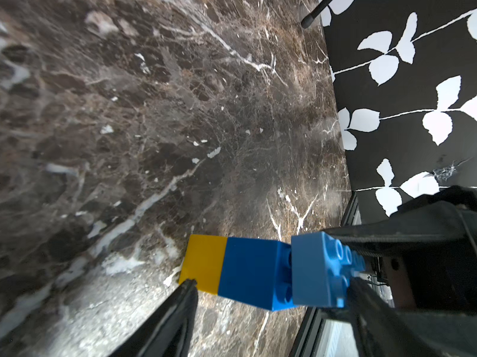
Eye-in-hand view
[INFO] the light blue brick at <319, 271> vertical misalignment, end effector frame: Up: 0.5 centimetres.
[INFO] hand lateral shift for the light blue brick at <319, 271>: Right: 2.4 centimetres.
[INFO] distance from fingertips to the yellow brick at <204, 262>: 5.7 centimetres.
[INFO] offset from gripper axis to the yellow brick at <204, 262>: Left: 4.2 centimetres, down: 2.1 centimetres.
